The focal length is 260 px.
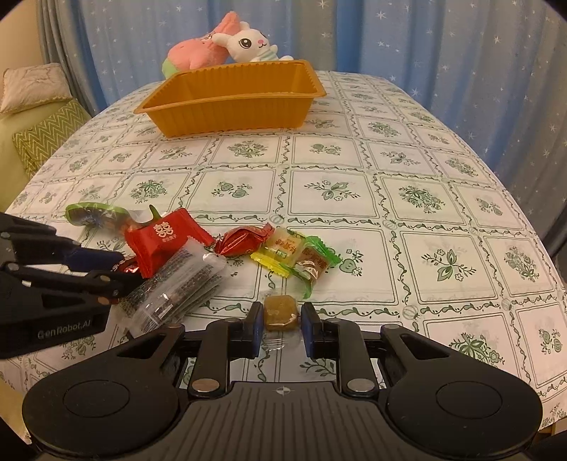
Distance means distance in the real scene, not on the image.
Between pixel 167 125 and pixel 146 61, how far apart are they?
2.930ft

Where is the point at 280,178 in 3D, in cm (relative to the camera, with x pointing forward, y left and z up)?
(27.1, 0.3, 7.0)

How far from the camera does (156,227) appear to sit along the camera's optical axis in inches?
7.44

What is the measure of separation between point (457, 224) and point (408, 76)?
2.416ft

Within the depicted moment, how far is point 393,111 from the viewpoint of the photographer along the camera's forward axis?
423mm

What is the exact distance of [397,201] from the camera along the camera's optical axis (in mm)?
246

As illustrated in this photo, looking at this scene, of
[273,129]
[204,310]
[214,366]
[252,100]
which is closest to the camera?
[214,366]

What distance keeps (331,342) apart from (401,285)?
117 millimetres

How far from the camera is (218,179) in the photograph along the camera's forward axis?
27.3 cm

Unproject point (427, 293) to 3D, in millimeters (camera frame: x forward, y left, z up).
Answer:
(177, -109, -36)

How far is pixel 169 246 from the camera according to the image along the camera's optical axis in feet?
0.614

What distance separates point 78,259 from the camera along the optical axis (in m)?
0.148

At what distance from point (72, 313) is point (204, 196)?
0.186m

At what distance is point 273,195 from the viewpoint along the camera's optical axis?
0.253 m

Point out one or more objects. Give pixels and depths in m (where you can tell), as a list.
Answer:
- cushioned seat (43, 135)
- orange tray (230, 114): 0.326 m

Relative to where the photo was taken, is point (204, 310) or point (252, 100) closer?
point (204, 310)

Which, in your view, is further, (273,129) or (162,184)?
(273,129)

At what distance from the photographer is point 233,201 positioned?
248 mm
